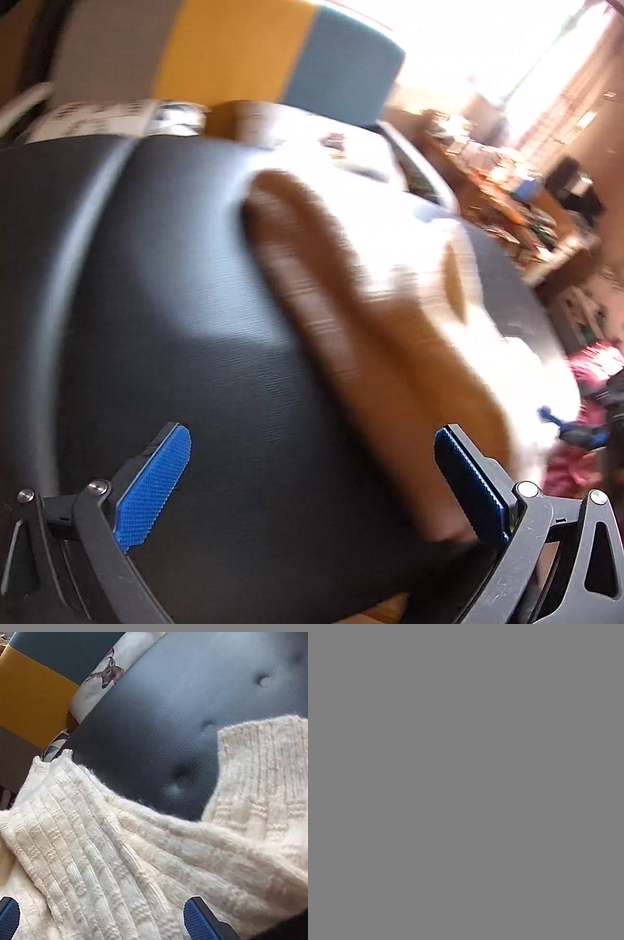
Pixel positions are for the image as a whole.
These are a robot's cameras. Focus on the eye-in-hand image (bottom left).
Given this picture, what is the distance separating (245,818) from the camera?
10.7 centimetres

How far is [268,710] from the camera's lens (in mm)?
118

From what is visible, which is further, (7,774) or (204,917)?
(7,774)

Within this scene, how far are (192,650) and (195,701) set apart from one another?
81 millimetres

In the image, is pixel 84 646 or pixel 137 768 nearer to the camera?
pixel 137 768

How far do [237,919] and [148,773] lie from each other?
0.119 metres

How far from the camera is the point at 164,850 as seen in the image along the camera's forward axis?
13.0 centimetres

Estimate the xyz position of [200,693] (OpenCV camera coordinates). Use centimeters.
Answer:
(4.0, -7.4, 16.7)

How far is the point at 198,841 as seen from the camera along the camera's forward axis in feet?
0.372

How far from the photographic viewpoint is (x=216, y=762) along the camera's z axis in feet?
0.436

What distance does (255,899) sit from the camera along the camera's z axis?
0.083 m

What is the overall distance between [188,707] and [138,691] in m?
0.097

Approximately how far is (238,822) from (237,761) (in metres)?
0.036

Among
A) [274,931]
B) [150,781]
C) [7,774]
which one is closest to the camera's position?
[274,931]

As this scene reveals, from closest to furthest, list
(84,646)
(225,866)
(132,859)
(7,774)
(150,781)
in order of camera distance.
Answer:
(225,866)
(132,859)
(150,781)
(84,646)
(7,774)

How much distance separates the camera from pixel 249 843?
0.304ft

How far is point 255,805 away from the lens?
0.348ft

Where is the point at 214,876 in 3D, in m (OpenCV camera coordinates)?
(0.031, 0.042, 0.102)

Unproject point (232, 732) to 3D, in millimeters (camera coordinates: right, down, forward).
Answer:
(49, -34, 131)

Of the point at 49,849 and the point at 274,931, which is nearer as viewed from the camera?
the point at 274,931

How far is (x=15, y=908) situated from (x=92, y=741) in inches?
9.22

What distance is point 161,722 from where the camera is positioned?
0.189 metres

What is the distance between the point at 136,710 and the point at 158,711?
1.55 inches
